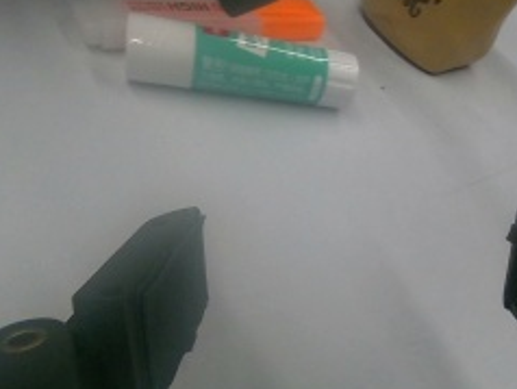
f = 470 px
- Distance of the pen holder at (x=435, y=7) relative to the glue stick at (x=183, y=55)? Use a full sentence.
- The 3D distance between the glue stick at (x=183, y=55) and the pen holder at (x=435, y=7) comes to 13.9 cm.
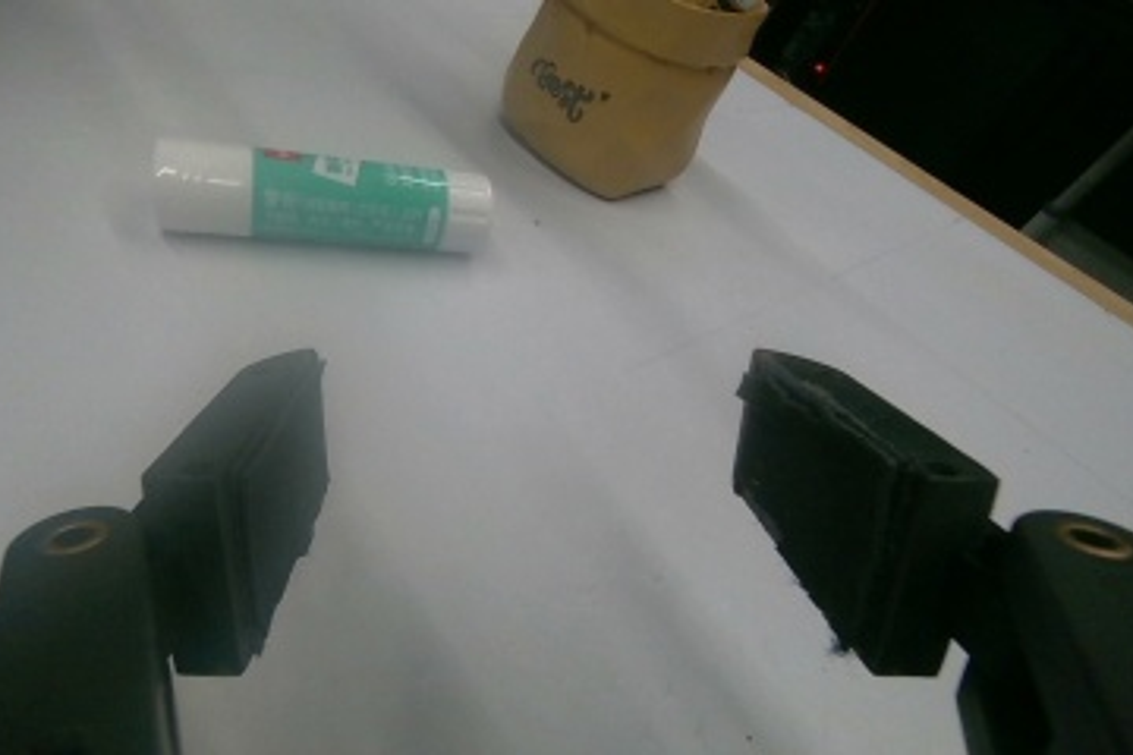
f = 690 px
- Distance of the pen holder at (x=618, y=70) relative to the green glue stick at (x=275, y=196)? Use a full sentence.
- The 3D distance between the green glue stick at (x=275, y=196) and the pen holder at (x=618, y=70) comes to 13.3 cm.
